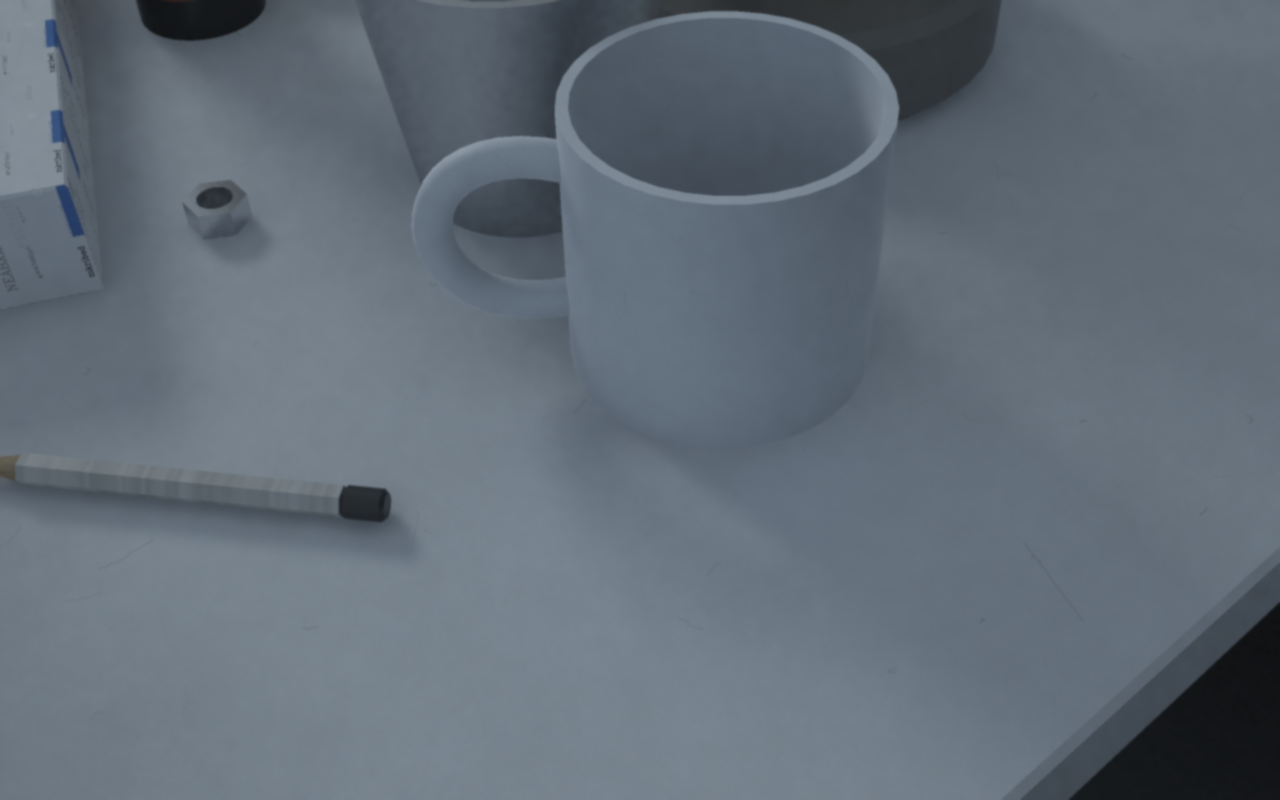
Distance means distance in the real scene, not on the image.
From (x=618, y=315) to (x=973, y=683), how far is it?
0.380 feet

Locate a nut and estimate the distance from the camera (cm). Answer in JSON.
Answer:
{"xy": [217, 209], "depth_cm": 43.0}

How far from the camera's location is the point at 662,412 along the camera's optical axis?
0.37 m

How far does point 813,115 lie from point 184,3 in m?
0.24

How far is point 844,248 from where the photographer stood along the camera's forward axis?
1.115 feet

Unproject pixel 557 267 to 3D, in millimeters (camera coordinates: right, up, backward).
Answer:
(-23, 37, -423)

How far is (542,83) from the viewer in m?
0.39

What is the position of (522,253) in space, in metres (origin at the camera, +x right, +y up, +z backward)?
(-0.033, 0.042, -0.428)

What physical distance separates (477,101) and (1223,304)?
208 mm

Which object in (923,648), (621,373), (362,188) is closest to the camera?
(923,648)

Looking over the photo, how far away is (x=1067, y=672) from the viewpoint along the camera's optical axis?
1.060ft

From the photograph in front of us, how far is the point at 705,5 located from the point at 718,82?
0.08 meters

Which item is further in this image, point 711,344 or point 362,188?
point 362,188

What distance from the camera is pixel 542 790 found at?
12.00 inches

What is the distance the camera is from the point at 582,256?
1.161 ft

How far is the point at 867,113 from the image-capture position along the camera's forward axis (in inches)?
14.27

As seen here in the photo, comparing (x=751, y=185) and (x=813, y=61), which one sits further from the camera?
(x=751, y=185)

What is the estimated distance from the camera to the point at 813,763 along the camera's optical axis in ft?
1.01
